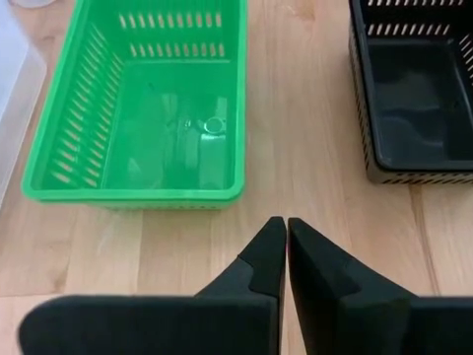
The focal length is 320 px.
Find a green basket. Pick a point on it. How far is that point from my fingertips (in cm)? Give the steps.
Where the fingertips would meet: at (285, 236), depth ≈ 11.0 cm
Green basket: at (140, 108), depth ≈ 25.2 cm
Ahead = object depth − fingertip depth = 25.2 − 11.0 = 14.2 cm
Right of the fingertips ≈ -10.2 cm
Down from the fingertips ≈ -7.6 cm
Distance = √(ahead² + right² + down²) = √(14.2² + (-10.2)² + (-7.6)²) = 19.1 cm
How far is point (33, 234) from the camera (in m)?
0.22
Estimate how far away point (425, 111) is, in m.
0.25
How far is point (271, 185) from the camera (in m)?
0.23
